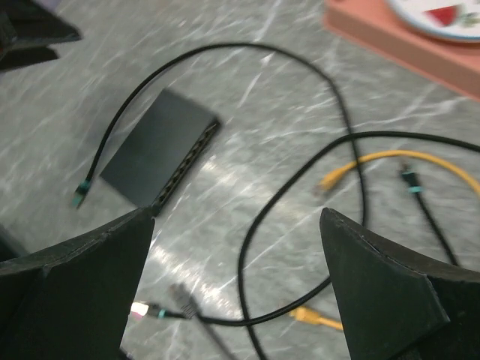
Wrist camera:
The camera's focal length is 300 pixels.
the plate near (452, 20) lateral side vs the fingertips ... right
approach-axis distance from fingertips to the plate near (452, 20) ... 26.9 centimeters
